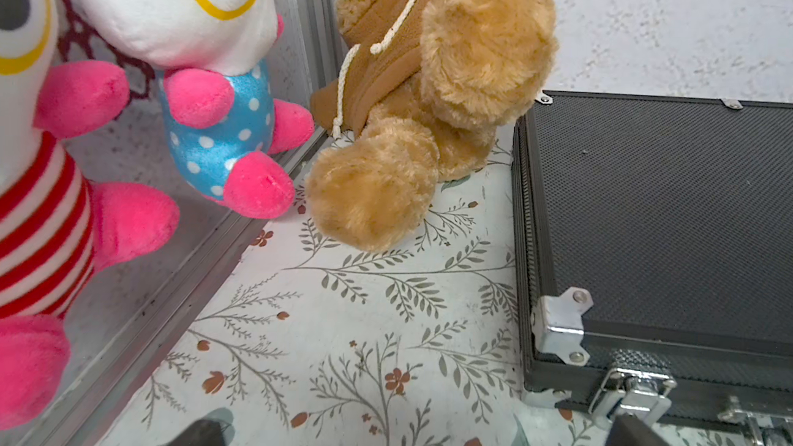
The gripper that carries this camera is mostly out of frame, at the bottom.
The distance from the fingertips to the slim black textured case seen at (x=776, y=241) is 19.9 cm.
